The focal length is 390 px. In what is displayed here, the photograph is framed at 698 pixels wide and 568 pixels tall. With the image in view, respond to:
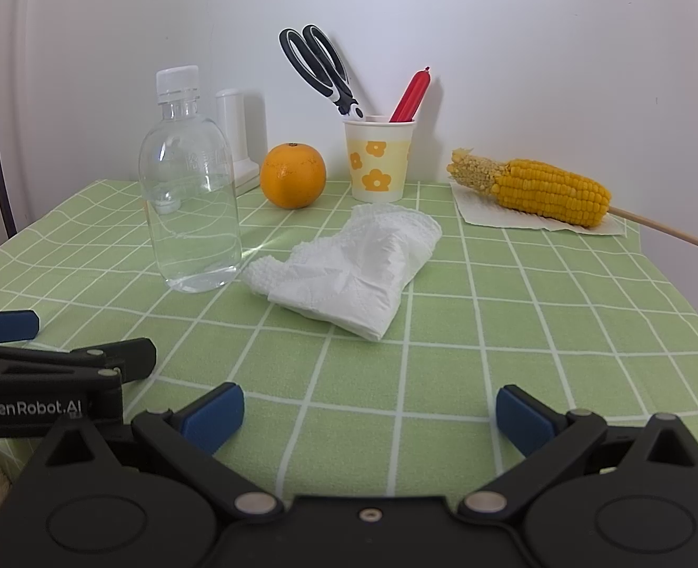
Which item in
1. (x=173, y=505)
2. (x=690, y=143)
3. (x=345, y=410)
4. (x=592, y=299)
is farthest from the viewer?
(x=690, y=143)

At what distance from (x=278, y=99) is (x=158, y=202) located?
0.919ft

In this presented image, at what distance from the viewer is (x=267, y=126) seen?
17.46 inches

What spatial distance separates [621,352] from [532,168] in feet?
0.742

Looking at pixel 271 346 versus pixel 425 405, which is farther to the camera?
pixel 271 346

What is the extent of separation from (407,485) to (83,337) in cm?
19.8

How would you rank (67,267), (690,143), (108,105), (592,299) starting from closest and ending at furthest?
(592,299), (67,267), (690,143), (108,105)

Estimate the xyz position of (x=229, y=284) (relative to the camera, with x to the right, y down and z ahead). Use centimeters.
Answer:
(-7.7, 0.0, 24.6)

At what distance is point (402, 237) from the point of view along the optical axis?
22.9 centimetres

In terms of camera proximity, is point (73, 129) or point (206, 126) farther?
point (73, 129)

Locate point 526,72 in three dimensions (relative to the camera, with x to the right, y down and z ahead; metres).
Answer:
(0.191, -0.236, 0.355)

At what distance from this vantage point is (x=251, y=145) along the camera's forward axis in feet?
1.483

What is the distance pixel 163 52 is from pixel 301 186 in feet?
1.001

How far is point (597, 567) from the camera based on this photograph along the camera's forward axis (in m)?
0.033

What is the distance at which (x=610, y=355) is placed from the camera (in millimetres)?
171

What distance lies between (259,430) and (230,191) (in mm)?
149

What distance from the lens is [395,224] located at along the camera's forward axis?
0.238 meters

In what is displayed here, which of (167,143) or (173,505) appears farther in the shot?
(167,143)

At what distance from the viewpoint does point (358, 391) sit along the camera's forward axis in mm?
163

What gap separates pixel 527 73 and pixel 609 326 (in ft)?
1.014

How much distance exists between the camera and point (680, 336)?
17.6 cm

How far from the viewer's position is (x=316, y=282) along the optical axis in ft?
0.675

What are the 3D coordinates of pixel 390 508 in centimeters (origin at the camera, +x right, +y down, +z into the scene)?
(0.6, 3.5, 5.4)
